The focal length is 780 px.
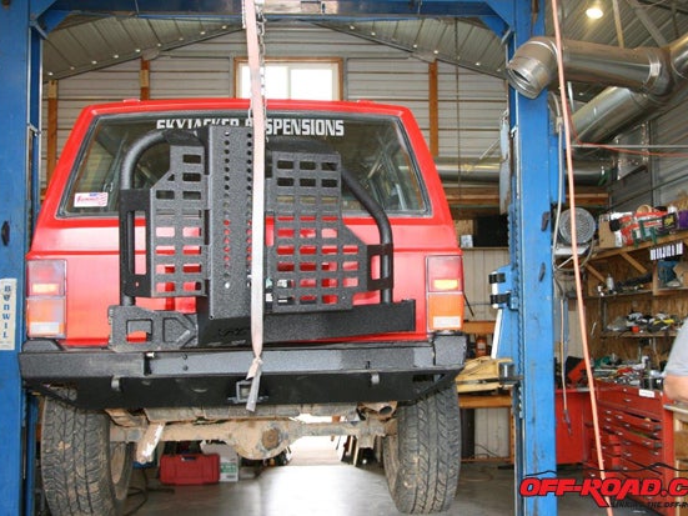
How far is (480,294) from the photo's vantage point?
1234 cm

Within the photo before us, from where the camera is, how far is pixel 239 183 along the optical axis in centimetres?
278

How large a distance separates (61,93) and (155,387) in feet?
37.2

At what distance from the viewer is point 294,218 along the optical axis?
283 centimetres

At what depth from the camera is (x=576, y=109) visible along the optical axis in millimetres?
11511

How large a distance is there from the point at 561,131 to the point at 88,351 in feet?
10.5

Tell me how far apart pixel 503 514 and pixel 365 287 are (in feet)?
19.0

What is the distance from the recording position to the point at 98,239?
11.0 feet

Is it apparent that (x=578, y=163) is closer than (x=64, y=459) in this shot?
No

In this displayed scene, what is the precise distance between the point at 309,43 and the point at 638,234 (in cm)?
692

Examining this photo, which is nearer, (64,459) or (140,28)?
(64,459)

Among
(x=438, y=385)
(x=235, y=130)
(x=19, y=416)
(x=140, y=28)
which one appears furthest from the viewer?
(x=140, y=28)

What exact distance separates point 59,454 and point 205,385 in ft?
3.08

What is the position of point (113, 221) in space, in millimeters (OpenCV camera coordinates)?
(-998, -157, 3385)

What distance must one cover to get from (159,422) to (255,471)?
7038 millimetres

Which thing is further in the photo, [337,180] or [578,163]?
[578,163]

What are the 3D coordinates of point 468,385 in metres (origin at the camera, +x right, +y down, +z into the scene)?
(0.75, 0.76, 4.67)

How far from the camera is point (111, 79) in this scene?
13280 mm

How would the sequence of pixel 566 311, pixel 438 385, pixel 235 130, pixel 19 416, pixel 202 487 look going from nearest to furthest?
pixel 235 130 → pixel 438 385 → pixel 19 416 → pixel 566 311 → pixel 202 487

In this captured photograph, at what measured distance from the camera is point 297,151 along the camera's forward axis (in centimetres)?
287

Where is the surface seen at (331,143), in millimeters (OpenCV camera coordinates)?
(-61, -566, 3841)

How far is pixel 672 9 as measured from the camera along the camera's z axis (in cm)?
812

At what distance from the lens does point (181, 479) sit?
972 centimetres
